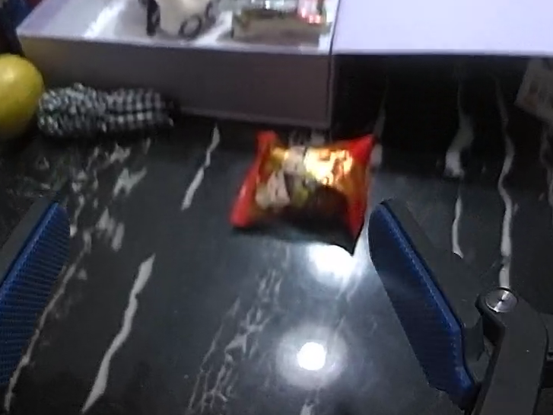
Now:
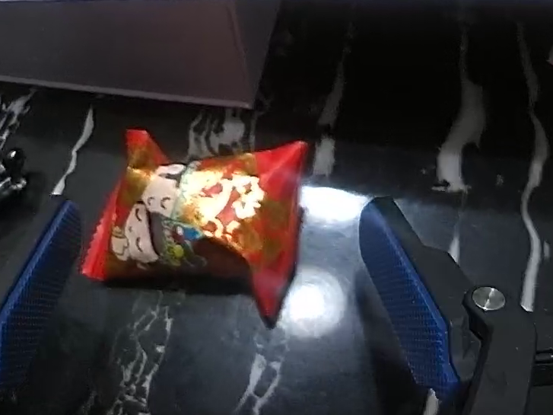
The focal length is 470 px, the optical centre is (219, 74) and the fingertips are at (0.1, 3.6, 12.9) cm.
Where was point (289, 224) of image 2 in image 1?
[363, 185]
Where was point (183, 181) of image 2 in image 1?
[306, 154]
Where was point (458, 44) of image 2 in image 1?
[456, 90]
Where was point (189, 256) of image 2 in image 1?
[310, 198]
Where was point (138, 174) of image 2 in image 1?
[277, 152]
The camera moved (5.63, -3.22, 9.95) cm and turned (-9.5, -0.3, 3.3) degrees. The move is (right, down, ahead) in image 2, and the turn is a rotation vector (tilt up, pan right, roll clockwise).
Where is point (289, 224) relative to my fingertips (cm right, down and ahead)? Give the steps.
Match in image 1: (363, 185)
Lens distortion: small
Corrected for the turn = (363, 185) rotated by (9.5, 0.3, -3.3) degrees = (366, 97)
Disparity in y = 97 - 224 = -127 px
Pixels from centre = 97 - 74 = 23 px
Depth = (focal length · move down - pixels from centre · move ahead) / disparity = (470 · (-3.22) - 23 · 9.95) / (-127) = (-1513.4 - 228.85) / (-127) = -1742.25 / (-127) = 13.7 cm
Right of the camera ≈ 2.1 cm
Down from the camera ≈ 4.6 cm
From the fingertips = (right, down, depth) - fingertips = (2.1, 4.6, 13.7) - (0.1, 3.6, 12.9) = (2.0, 1.0, 0.8) cm
Between the fingers? maybe
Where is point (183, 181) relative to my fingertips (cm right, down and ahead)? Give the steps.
Match in image 1: (306, 154)
Lens distortion: small
Corrected for the turn = (306, 154) rotated by (9.5, 0.3, -3.3) degrees = (310, 70)
Disparity in x = 310 - 183 = 127 px
Pixels from centre = 310 - 219 = 91 px
Depth = (focal length · move right - pixels from centre · move ahead) / disparity = (470 · 5.63 - 91 · 9.95) / 127 = (2646.1 - 905.45) / 127 = 1740.65 / 127 = 13.7 cm
Right of the camera = (x - centre x) · depth / focal length = (183 - 219) · 13.7 / 470 = -1.0 cm
Down from the camera = (y - centre y) · depth / focal length = (181 - 74) · 13.7 / 470 = 3.1 cm
From the fingertips = (right, down, depth) - fingertips = (-1.0, 3.1, 13.7) - (0.1, 3.6, 12.9) = (-1.1, -0.5, 0.8) cm
Between the fingers? maybe
